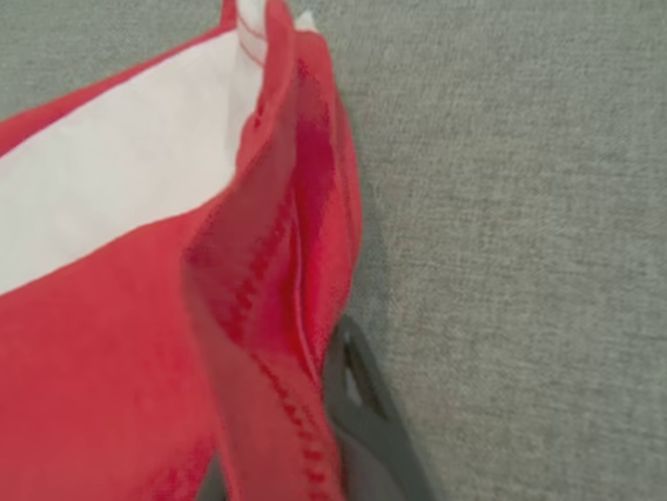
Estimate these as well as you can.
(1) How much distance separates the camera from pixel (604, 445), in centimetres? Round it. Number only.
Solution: 11
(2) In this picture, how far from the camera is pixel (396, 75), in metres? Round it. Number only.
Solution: 0.16
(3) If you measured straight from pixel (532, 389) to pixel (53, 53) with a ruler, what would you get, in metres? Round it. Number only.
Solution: 0.19
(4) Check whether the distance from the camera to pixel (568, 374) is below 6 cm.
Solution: No
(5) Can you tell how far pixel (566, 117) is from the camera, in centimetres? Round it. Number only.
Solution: 14
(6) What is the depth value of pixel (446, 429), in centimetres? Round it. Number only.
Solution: 11
